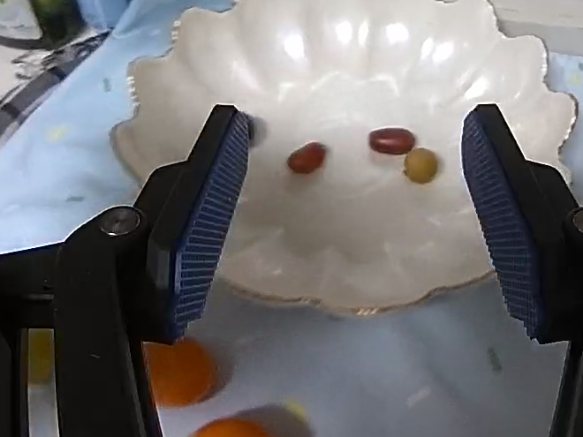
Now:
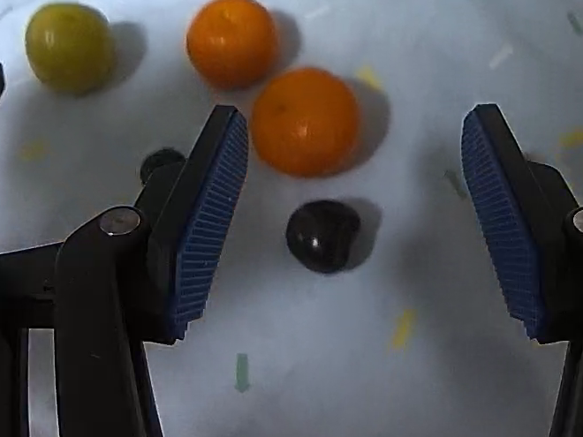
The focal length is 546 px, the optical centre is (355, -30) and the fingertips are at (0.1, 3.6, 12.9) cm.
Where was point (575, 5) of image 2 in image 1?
[496, 340]
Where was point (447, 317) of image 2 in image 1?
out of view
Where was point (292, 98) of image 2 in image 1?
out of view
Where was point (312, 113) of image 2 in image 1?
out of view
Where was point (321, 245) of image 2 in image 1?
out of view
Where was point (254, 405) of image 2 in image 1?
out of view
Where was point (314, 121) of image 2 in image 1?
out of view
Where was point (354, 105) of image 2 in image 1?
out of view
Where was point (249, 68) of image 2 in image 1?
[184, 391]
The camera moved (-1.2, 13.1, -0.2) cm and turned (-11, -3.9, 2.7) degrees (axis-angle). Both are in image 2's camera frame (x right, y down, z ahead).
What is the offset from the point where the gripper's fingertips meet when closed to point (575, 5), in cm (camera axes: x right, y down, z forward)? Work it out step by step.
Same point in image 1: (496, 340)
Lens distortion: too large to triangulate
Depth by eye ≈ 27.5 cm
Right of the camera ≈ 11.8 cm
Down from the camera ≈ 1.9 cm
Offset = (right, down, depth) - fingertips = (11.8, 1.9, 27.5) - (0.1, 3.6, 12.9) = (11.7, -1.7, 14.6) cm
Would closing now pinch that exact spot? no
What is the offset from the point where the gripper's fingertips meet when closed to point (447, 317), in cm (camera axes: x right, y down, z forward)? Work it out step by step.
Same point in image 1: out of view, so can't triangulate
Depth by eye ≈ 16.8 cm
Right of the camera ≈ 3.4 cm
Down from the camera ≈ 12.7 cm
Offset = (right, down, depth) - fingertips = (3.4, 12.7, 16.8) - (0.1, 3.6, 12.9) = (3.3, 9.1, 3.9) cm
Would closing now pinch that exact spot? no
